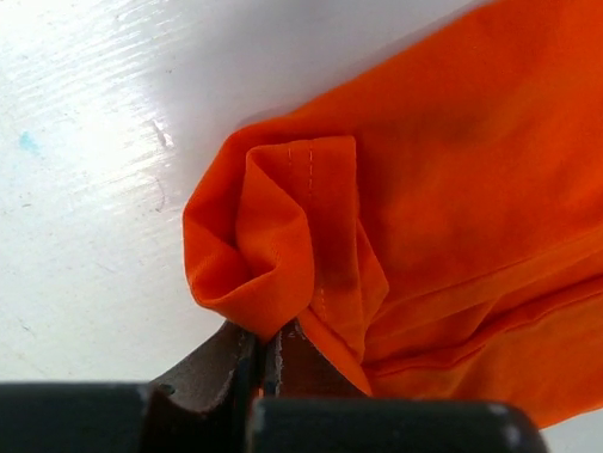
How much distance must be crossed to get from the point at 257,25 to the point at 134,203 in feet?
0.223

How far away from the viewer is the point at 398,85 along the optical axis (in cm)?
13.7

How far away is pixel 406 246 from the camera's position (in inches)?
6.76

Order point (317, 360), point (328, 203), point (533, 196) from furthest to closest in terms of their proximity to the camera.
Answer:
point (533, 196) → point (328, 203) → point (317, 360)

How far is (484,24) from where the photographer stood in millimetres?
132

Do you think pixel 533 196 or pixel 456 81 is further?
pixel 533 196

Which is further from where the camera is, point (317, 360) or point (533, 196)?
point (533, 196)

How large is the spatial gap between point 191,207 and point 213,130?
2.4 centimetres

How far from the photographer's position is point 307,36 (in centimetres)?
12.9

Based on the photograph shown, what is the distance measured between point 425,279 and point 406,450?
0.509ft

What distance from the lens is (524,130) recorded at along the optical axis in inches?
6.03

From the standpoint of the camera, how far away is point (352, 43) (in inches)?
5.19

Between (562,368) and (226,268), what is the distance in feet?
0.621

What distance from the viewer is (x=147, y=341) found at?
191 millimetres

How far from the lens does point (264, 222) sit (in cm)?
13.4

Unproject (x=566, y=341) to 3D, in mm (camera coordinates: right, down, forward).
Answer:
(124, 54, 217)

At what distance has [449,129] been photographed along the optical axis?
14.7cm

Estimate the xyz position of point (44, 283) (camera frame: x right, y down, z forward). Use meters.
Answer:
(-0.093, 0.021, 0.165)

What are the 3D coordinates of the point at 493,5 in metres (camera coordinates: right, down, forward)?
(0.052, -0.060, 0.130)

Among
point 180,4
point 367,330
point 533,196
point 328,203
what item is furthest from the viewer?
point 367,330

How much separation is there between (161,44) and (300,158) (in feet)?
0.157
